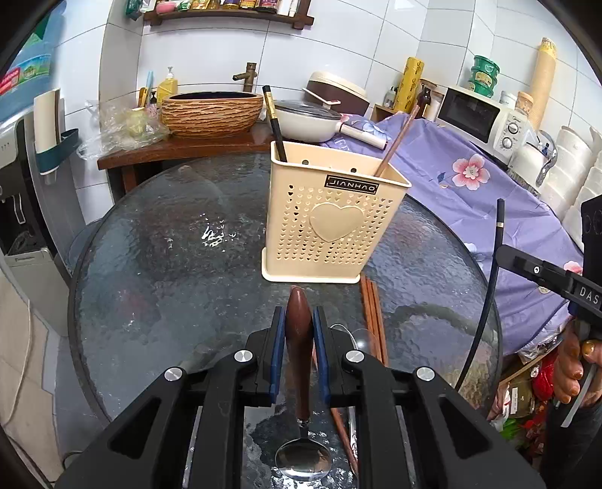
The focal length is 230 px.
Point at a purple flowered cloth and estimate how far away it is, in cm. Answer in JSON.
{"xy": [469, 180], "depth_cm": 66.8}
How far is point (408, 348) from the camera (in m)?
0.250
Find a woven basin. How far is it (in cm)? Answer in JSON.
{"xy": [213, 113], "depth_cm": 57.7}
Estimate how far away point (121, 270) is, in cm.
24.7
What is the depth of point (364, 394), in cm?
6.1
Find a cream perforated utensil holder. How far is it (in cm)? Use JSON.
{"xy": [331, 218], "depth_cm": 23.0}
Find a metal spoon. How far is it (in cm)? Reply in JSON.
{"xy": [298, 345], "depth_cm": 11.6}
